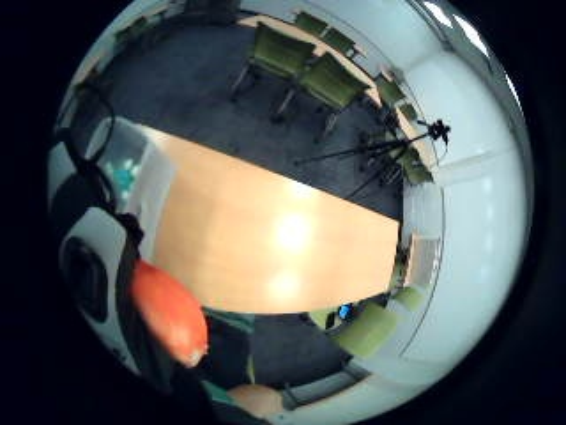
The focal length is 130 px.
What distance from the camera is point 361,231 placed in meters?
0.540

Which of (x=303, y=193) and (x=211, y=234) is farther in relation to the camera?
(x=303, y=193)

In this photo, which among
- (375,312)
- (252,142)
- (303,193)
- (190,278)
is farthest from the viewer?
(252,142)

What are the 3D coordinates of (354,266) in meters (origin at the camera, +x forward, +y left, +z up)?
(0.514, -0.295, -0.272)

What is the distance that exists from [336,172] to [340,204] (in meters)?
1.164

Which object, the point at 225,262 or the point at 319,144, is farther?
the point at 319,144

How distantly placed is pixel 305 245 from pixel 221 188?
301mm

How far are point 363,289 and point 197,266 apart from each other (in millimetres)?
715

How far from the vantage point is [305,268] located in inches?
16.27

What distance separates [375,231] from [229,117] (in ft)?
4.981

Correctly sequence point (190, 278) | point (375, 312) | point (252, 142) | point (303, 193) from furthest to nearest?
point (252, 142) → point (375, 312) → point (303, 193) → point (190, 278)

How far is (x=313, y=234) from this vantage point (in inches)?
17.15

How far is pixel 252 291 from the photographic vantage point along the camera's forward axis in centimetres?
33.6

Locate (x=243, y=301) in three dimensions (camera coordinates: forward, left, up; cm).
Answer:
(32.2, 12.8, -28.4)

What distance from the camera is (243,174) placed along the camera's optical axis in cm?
35.3

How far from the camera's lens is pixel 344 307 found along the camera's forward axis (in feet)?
2.773

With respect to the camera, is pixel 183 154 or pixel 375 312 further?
pixel 375 312

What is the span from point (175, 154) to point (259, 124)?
1172 millimetres

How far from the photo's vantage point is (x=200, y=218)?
0.298 metres

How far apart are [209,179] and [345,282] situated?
0.623m

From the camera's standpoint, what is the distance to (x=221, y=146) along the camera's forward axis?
1.054 metres

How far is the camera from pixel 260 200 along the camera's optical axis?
37.0 centimetres

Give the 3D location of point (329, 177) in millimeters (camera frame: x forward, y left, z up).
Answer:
(1477, -488, 306)
